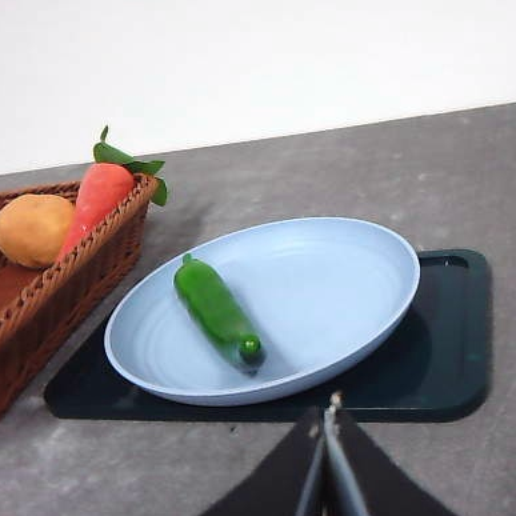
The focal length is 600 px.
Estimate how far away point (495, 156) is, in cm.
55.8
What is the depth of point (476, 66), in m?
0.67
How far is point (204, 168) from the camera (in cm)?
70.7
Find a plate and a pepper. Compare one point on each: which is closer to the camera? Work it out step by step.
Plate: pixel (324, 288), depth: about 40.4 cm
Pepper: pixel (212, 306), depth: about 36.0 cm
Comparison: 36.0 < 40.4
Answer: pepper
